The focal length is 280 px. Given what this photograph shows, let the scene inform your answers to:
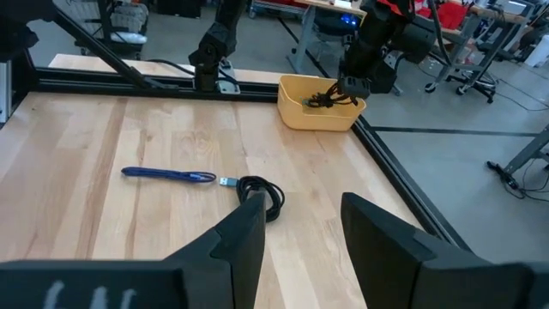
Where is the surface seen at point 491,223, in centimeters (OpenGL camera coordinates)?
(141.6, -44.8, -180.0)

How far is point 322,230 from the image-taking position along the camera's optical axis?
45.4 centimetres

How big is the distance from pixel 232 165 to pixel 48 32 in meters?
2.798

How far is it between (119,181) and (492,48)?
4147 millimetres

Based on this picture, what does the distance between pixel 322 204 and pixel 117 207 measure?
1.082 feet

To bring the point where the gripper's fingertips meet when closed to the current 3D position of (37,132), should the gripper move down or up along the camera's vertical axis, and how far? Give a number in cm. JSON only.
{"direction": "up", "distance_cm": 5.9}

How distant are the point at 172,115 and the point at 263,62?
8.288ft

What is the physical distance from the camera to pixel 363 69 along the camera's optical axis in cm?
56.2

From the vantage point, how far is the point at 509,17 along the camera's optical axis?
9.291 feet

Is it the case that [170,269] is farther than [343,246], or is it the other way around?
[343,246]

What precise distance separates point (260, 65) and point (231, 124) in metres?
2.415

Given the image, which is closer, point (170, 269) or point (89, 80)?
point (170, 269)

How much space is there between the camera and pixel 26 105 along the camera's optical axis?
1.731 ft

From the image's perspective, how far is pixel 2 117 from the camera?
1.589ft

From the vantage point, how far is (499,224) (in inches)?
71.19

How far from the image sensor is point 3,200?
377 millimetres

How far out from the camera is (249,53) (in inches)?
120.17

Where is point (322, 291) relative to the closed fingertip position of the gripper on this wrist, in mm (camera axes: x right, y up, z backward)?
(54, -167, -268)

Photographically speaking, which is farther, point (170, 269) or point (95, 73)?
point (95, 73)

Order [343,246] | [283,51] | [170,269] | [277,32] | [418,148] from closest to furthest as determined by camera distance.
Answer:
1. [170,269]
2. [343,246]
3. [418,148]
4. [283,51]
5. [277,32]

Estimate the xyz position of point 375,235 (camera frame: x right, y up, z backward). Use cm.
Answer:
(2.7, -2.2, -7.6)

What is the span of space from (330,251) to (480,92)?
166.97 inches

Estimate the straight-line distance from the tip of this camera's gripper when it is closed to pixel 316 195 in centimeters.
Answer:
41.1

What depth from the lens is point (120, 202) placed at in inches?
16.27

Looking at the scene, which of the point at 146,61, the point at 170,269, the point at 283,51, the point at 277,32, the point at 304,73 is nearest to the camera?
the point at 170,269

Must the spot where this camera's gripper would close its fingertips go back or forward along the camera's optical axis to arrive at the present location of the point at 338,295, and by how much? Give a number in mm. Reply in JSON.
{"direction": "forward", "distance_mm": 267}

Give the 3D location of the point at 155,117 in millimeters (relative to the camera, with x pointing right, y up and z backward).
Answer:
(-253, 81, -583)
